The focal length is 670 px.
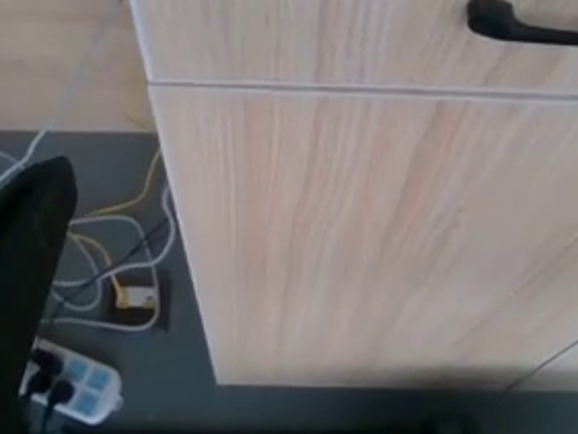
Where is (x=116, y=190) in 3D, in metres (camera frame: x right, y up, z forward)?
(-0.273, 0.043, 1.089)

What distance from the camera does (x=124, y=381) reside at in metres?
0.986

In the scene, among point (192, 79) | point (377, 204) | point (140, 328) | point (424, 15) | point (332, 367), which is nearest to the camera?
point (424, 15)

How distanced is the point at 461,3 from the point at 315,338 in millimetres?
508

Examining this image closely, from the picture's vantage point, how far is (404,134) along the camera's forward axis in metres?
0.410

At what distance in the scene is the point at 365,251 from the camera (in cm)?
55.8

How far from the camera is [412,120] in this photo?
39.6 cm

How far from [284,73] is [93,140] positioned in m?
0.828

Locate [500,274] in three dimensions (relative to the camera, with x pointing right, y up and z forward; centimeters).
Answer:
(18.7, -5.0, 60.4)

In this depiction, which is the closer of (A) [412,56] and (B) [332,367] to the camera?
(A) [412,56]

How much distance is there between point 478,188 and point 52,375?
71.6cm

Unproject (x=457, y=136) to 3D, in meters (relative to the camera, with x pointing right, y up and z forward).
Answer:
(0.102, 0.049, 0.412)

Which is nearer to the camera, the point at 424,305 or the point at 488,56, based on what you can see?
the point at 488,56

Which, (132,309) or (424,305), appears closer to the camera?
(424,305)

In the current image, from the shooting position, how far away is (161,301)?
102.8 cm

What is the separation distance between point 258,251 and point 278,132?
0.170m

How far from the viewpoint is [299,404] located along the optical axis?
3.241 ft

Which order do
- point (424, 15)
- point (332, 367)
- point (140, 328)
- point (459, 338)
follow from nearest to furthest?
point (424, 15) < point (459, 338) < point (332, 367) < point (140, 328)

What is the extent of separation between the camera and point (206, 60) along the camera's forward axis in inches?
13.78

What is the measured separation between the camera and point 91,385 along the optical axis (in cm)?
96.3

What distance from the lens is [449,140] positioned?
416 millimetres

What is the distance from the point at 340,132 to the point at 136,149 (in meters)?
0.767

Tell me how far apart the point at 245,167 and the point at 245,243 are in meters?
0.114
